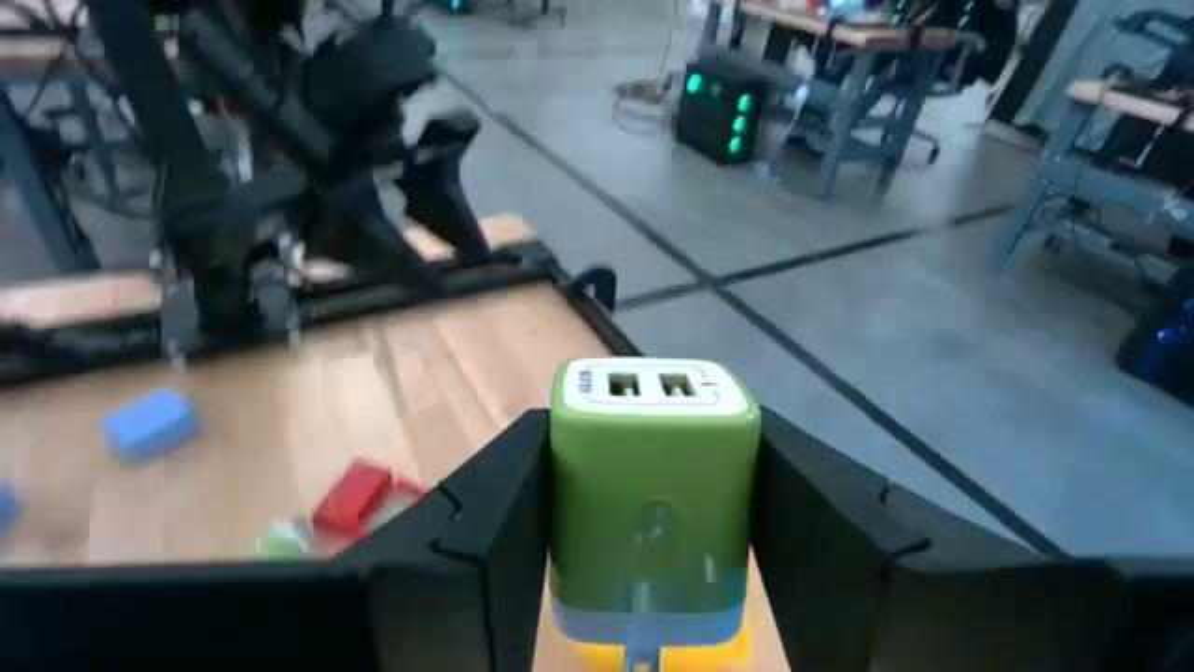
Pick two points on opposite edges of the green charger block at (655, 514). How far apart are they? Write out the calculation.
Real size ≈ 2.9 cm
Edge pixels: (553, 514), (749, 514)
Size in pixels = 749 - 553 = 196 px
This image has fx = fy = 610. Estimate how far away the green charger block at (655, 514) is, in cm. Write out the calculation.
Distance = focal length * real size / size in pixels = 610 * 2.9 / 196 = 9.0 cm
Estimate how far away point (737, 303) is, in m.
2.388
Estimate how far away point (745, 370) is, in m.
2.051
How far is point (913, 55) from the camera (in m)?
3.221
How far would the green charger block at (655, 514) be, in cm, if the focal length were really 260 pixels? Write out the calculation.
Distance = focal length * real size / size in pixels = 260 * 2.9 / 196 = 3.8 cm
